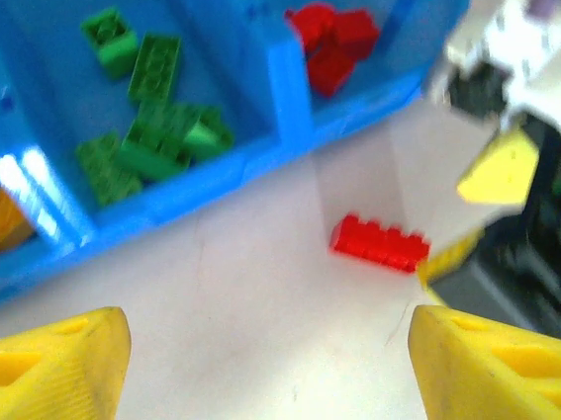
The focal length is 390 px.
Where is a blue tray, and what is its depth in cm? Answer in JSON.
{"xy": [19, 0], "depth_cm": 28.7}
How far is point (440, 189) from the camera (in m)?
0.321
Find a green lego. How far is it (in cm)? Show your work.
Pixel: (114, 42)
Endpoints: (96, 52), (134, 32)
Apparent size = sqrt((134 - 96)^2 + (52 - 32)^2) = 43 px
Physical size: about 3.3 cm
Depth = focal length * physical size / apparent size = 390 * 3.3 / 43 = 29.9 cm
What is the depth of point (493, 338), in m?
0.072
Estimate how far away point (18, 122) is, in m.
0.190
